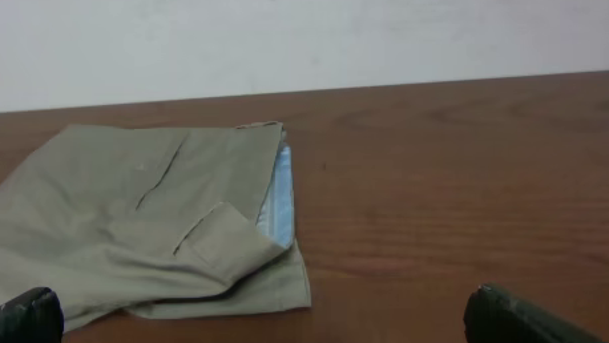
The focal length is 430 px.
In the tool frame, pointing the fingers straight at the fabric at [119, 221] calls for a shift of 12 centimeters left and 13 centimeters down.
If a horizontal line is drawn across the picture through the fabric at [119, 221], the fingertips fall below it.
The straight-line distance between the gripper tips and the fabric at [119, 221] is 29 centimeters.
